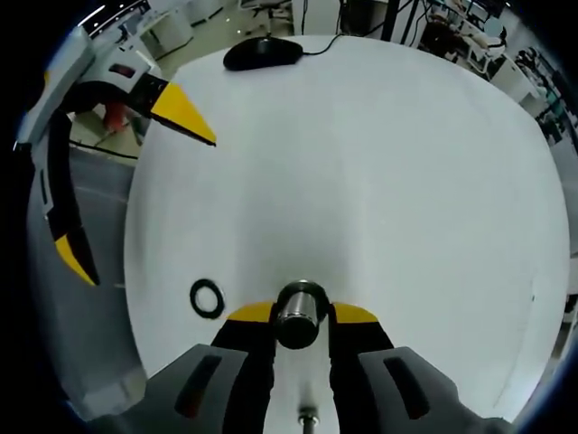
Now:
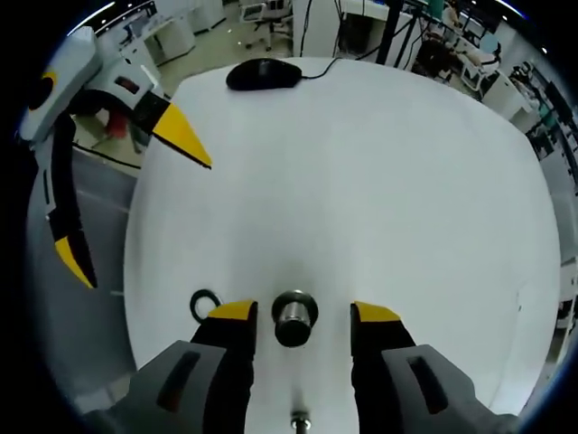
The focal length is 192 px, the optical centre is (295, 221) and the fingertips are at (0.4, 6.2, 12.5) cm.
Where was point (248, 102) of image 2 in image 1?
[248, 82]
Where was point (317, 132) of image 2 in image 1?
[322, 107]
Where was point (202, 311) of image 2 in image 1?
[203, 302]
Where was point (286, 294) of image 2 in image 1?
[292, 284]
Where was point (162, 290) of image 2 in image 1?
[163, 281]
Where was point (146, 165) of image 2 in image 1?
[145, 153]
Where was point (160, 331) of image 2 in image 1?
[164, 324]
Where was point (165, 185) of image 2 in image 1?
[165, 172]
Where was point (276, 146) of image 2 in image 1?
[279, 124]
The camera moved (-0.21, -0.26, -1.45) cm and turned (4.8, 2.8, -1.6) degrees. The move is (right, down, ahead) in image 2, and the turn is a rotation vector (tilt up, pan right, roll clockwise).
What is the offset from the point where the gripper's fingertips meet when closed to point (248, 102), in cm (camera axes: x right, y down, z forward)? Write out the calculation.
Same point in image 1: (248, 82)
Lens distortion: too large to triangulate
Estimated depth ≈ 21.7 cm
Right of the camera ≈ -6.3 cm
Down from the camera ≈ -16.0 cm
Offset = (right, down, depth) - fingertips = (-6.3, -16.0, 21.7) - (0.4, 6.2, 12.5) = (-6.7, -22.2, 9.2) cm
Between the fingers? no
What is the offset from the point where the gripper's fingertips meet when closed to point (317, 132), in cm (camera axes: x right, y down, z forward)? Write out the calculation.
Same point in image 1: (322, 107)
Lens distortion: too large to triangulate
Estimated depth ≈ 19.8 cm
Right of the camera ≈ 2.5 cm
Down from the camera ≈ -10.0 cm
Offset = (right, down, depth) - fingertips = (2.5, -10.0, 19.8) - (0.4, 6.2, 12.5) = (2.1, -16.2, 7.3) cm
Between the fingers? no
